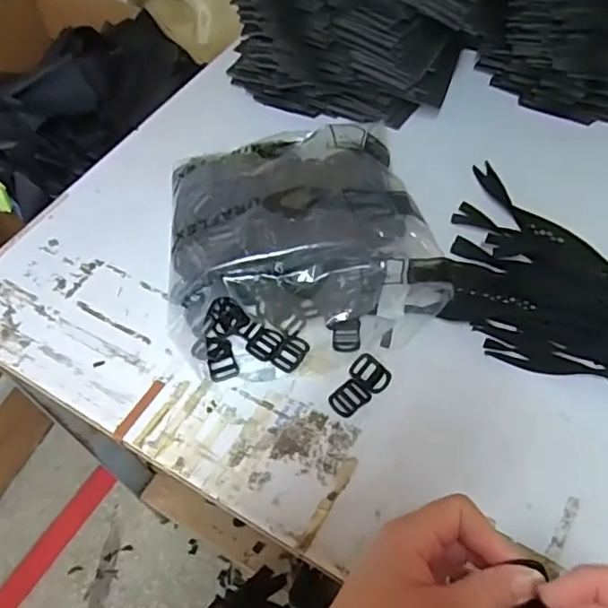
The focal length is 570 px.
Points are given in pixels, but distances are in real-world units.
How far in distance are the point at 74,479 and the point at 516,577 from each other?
45.62 inches

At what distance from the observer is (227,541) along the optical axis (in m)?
0.98

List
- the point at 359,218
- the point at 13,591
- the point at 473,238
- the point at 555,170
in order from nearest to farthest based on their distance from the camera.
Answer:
1. the point at 359,218
2. the point at 473,238
3. the point at 555,170
4. the point at 13,591

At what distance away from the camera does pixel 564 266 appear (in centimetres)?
55.9

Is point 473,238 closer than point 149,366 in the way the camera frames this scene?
No

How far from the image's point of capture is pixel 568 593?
264mm

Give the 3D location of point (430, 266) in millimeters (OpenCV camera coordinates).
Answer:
(119, -35, 538)

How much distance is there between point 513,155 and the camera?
0.82 metres

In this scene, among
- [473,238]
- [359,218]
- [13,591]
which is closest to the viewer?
[359,218]

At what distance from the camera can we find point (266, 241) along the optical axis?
591 mm

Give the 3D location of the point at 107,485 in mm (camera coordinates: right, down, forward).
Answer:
(-412, 380, 1197)

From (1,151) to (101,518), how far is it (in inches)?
28.89

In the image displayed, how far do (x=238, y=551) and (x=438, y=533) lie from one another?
75.1 cm

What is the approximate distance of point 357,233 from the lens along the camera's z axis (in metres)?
0.54

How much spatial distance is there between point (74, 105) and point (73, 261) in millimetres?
384

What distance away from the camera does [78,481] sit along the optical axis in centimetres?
124.3

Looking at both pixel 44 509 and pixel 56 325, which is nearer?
pixel 56 325

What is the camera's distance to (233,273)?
55.7cm

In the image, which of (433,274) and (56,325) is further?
(56,325)

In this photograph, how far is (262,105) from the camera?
0.75 meters

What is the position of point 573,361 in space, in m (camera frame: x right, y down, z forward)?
(0.240, 0.051, 0.509)

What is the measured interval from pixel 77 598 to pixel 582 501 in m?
1.01

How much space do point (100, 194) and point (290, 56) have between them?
280mm
